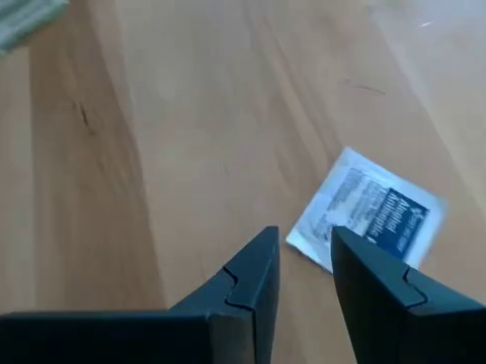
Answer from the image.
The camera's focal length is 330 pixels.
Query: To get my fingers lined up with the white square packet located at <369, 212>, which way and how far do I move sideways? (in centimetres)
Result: Just about 2.7 centimetres to the right.
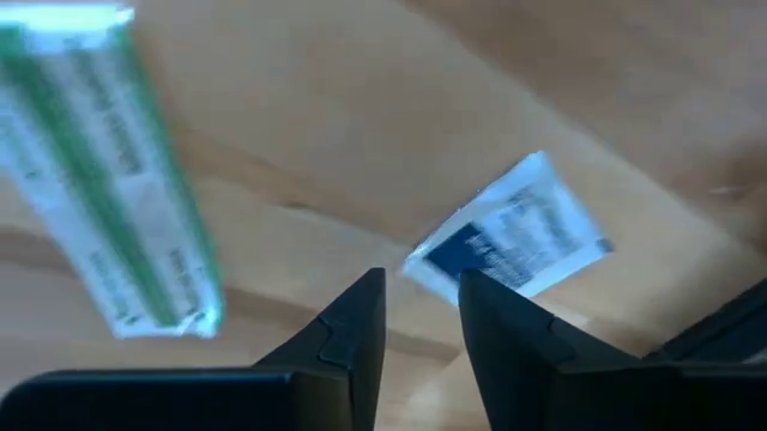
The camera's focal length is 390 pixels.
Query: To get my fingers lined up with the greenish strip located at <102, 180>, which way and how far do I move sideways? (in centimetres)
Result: Just about 8.3 centimetres to the left.
